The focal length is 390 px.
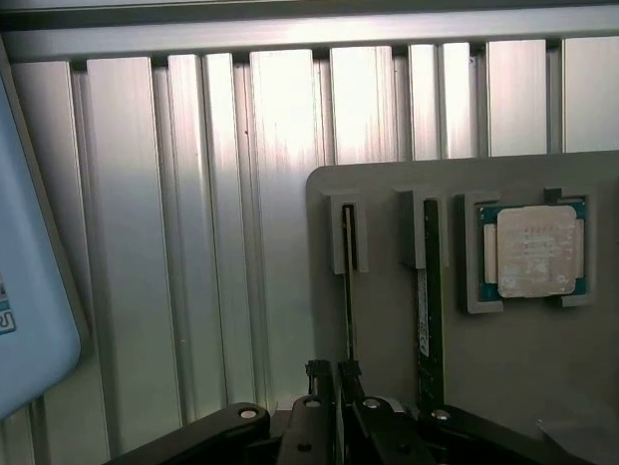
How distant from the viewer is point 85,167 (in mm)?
194

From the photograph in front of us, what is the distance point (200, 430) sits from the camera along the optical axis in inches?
3.51

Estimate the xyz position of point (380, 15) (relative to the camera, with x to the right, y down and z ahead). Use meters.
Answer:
(0.035, -0.108, 0.197)

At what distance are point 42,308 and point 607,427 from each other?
0.285 metres

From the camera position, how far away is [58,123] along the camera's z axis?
0.191 metres

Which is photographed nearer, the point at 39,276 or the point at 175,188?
the point at 39,276

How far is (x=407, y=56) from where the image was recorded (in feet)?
0.662

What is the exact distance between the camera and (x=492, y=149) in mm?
202

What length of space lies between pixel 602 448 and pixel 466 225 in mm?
130

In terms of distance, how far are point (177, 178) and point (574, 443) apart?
9.43 inches

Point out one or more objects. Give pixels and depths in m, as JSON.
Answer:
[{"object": "flat grey plastic holder tray", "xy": [387, 333], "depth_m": 0.198}, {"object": "ribbed aluminium counter", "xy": [186, 244], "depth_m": 0.198}, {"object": "square silver processor chip", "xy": [531, 248], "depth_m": 0.185}]

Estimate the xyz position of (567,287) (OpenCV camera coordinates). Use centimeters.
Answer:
(12.4, 2.7, 18.8)

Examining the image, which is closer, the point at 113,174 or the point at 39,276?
the point at 39,276

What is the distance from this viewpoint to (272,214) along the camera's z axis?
0.198 metres

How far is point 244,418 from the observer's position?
0.096 meters

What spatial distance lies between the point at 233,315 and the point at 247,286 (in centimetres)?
1.7

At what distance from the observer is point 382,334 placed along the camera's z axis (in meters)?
0.198
